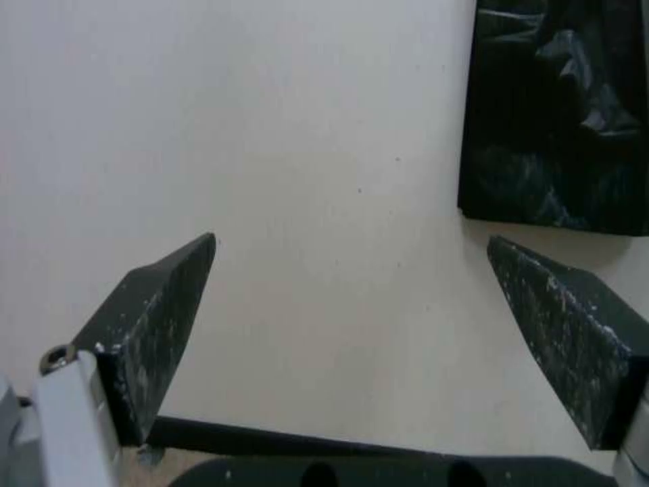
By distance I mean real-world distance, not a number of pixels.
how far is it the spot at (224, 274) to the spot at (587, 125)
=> 25.5 inches.
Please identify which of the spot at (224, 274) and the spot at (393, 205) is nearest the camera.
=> The spot at (393, 205).
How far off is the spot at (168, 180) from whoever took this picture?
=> 26.2 inches.
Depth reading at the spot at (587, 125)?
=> 18.5 inches.
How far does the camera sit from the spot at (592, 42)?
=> 17.8 inches.
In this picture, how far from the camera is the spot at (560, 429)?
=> 24.8 inches.
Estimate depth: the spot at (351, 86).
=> 22.5 inches.
